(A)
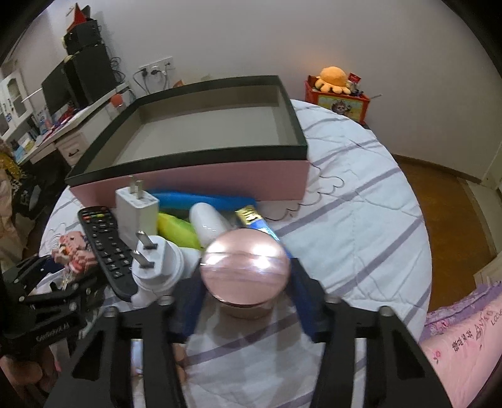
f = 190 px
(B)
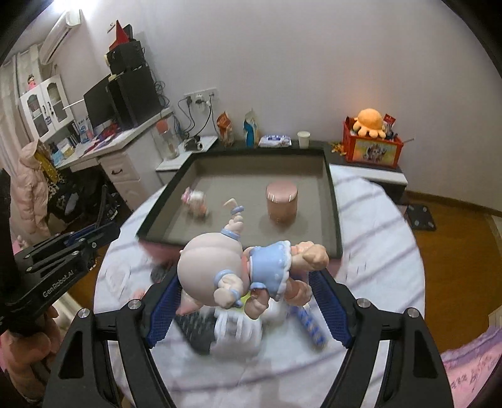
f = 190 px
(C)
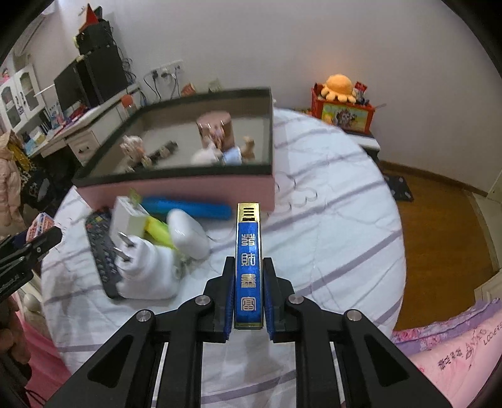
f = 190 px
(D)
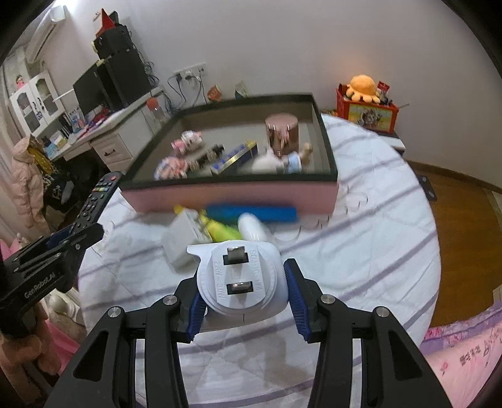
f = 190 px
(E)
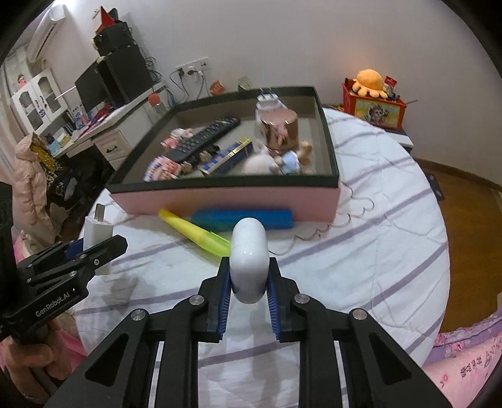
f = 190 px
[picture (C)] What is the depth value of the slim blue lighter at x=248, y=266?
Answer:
The depth is 10.3 centimetres.
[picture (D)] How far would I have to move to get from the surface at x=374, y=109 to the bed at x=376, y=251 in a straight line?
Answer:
Close to 94.7 centimetres.
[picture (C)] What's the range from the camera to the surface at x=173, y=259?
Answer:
Roughly 15.6 centimetres from the viewpoint.
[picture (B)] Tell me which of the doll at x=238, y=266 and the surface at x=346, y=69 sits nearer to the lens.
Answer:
Should be the doll at x=238, y=266.
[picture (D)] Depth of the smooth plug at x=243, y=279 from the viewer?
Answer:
I'd say 7.9 centimetres.
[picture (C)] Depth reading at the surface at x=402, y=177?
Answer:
116.9 centimetres from the camera.
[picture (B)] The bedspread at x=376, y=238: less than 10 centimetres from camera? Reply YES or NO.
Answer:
NO
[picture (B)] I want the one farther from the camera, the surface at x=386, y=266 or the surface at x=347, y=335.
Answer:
The surface at x=386, y=266 is more distant.
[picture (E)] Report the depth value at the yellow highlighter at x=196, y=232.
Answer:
18.1 centimetres or so.
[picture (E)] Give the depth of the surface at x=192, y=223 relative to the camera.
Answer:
I'd estimate 19.3 centimetres.
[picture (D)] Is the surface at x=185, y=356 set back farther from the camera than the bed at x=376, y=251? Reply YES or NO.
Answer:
NO
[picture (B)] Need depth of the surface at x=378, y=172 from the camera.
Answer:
Roughly 83.4 centimetres.
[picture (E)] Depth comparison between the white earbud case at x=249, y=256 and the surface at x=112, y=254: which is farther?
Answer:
Probably the surface at x=112, y=254.
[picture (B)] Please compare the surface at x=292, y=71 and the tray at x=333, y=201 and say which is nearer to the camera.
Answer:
The tray at x=333, y=201 is closer to the camera.
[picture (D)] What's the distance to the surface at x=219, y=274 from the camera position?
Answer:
Close to 8.2 centimetres.
